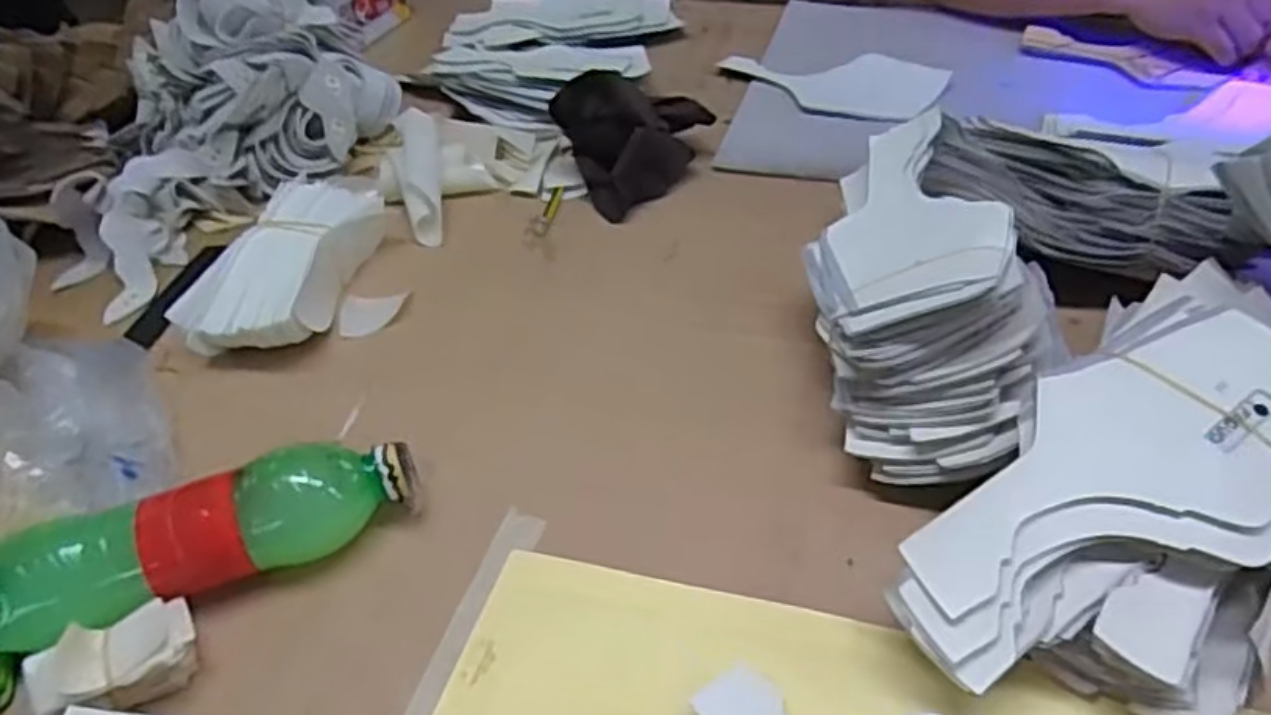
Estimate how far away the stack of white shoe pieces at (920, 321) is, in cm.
51.3
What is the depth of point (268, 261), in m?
0.597
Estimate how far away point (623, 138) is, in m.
0.651
